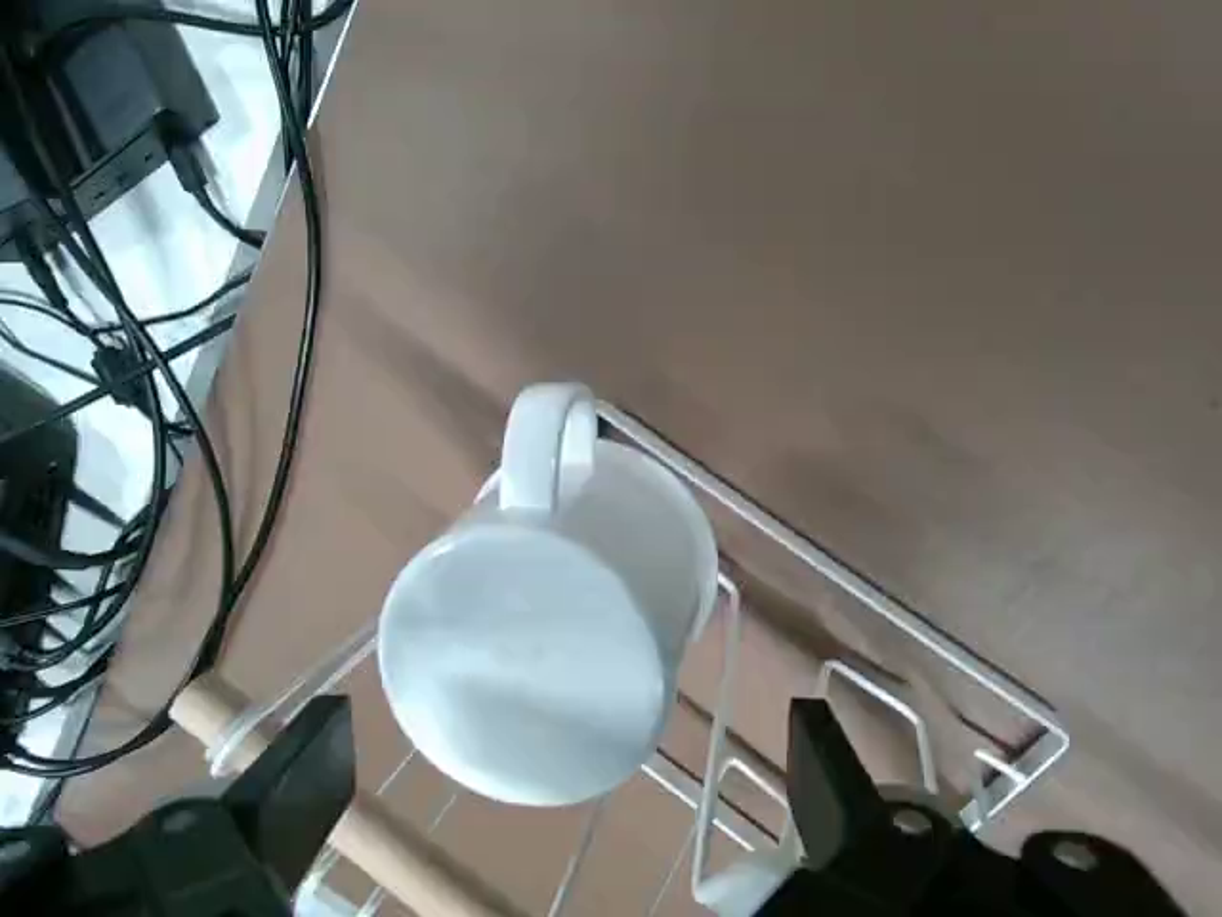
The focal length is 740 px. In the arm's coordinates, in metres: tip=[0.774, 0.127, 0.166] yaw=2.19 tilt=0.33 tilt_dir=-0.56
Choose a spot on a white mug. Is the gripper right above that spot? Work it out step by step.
White mug: at (545, 640)
Where the gripper would land: (575, 709)
Gap right in the picture ≈ -0.006 m
Gap up in the picture ≈ 0.016 m
Picture right, in the arm's axes = (cos(yaw), sin(yaw)) = (cos(2.19), sin(2.19)) = (-0.580, 0.814)
Picture up, in the arm's axes = (-sin(yaw), cos(yaw)) = (-0.814, -0.580)
Move = gap right × picture right + gap up × picture up = -0.006 × (-0.580, 0.814) + 0.016 × (-0.814, -0.580) = (-0.010, -0.014) m
New position = tip + move = (0.774, 0.127) + (-0.010, -0.014) = (0.764, 0.113) m
Length of the move = √((-0.010)² + (-0.014)²) = 0.017 m
Lined up (within 0.02 m)? 0.017 < 0.02, so yes
